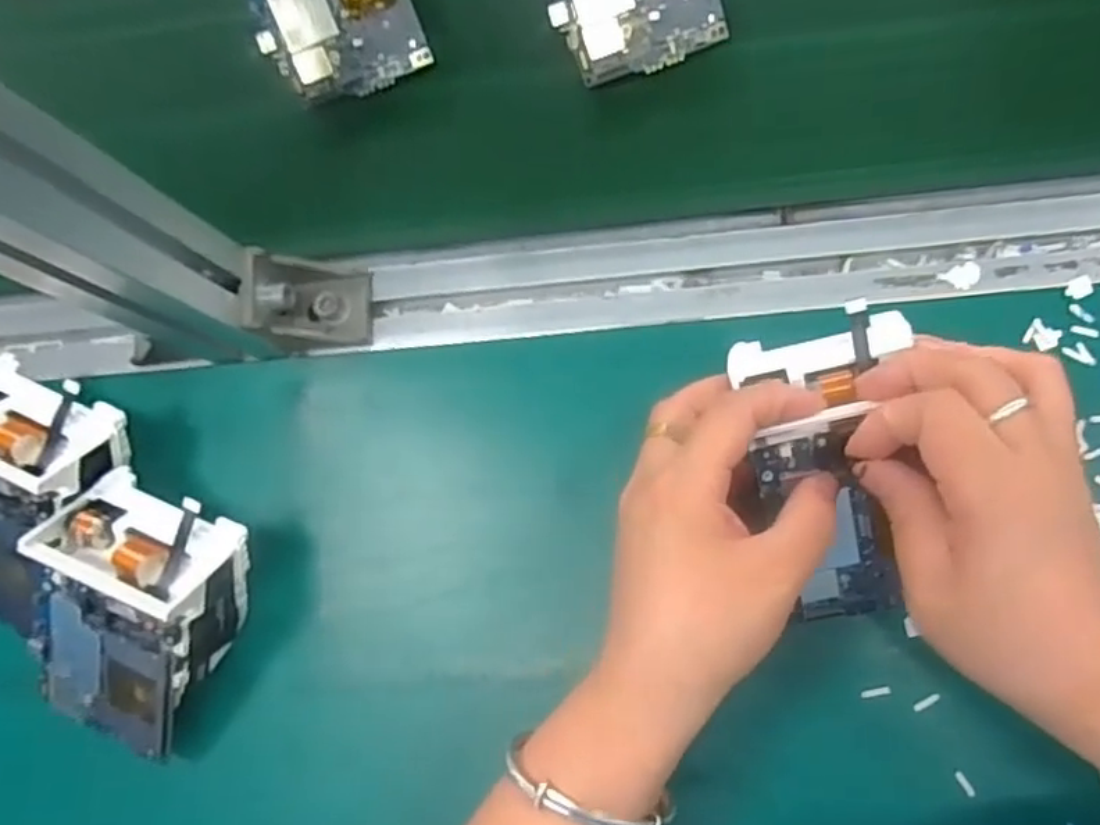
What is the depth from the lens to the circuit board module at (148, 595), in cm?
36.8
